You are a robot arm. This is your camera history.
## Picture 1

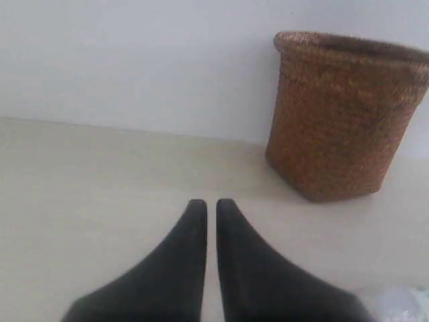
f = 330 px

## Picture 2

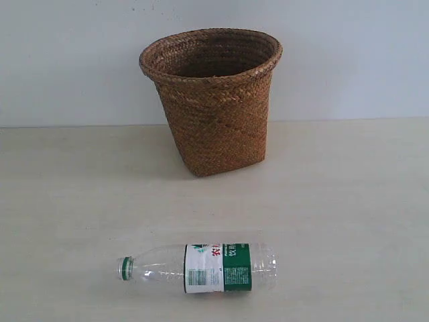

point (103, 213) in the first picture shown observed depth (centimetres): 43
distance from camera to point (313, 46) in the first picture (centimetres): 62
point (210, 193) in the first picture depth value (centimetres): 51
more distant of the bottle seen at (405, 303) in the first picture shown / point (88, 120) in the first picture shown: point (88, 120) in the first picture shown
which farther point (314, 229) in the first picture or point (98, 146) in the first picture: point (98, 146) in the first picture
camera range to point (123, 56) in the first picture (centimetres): 60
